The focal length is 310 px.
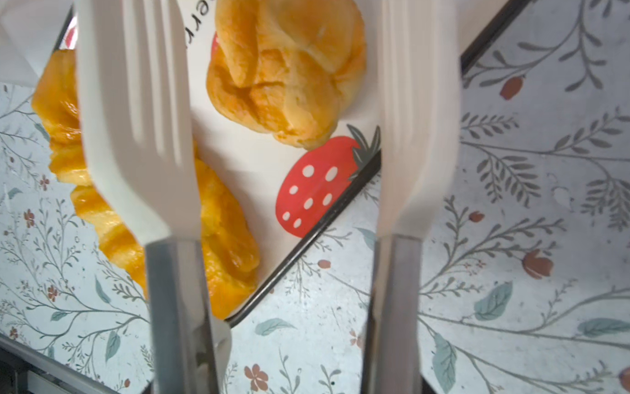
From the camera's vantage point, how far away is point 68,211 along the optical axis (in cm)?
27.5

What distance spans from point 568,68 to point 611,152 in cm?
3.9

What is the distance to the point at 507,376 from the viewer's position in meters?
0.17

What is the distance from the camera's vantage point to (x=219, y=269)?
0.543ft

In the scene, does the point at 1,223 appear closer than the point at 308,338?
No

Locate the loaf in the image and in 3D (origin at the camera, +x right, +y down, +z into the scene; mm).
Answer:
[229,241], at (-50, 24, 173)

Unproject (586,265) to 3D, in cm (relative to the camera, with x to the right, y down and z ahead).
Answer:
(12.2, 2.8, 15.2)

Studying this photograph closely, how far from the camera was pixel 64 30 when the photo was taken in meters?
0.24

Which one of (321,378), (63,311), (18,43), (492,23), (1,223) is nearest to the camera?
(492,23)

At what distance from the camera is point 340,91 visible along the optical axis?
14.7 centimetres

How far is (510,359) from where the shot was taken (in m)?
0.17

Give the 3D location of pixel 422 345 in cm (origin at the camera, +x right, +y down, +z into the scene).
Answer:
(5.8, 7.6, 17.9)

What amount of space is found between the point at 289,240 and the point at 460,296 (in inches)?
3.83

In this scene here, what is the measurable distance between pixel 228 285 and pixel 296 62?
115mm

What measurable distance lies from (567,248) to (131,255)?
23.5 centimetres

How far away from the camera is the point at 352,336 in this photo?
0.628 feet

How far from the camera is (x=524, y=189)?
0.515 ft
